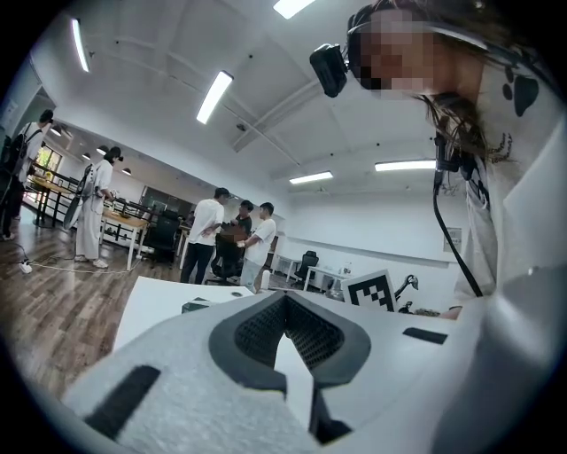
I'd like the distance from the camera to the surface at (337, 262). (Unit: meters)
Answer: 3.60m
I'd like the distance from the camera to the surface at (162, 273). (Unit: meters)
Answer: 1.78m
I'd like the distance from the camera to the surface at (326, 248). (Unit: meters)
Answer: 3.94m
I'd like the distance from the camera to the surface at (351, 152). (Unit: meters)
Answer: 2.61m
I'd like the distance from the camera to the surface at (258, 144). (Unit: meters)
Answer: 3.18m
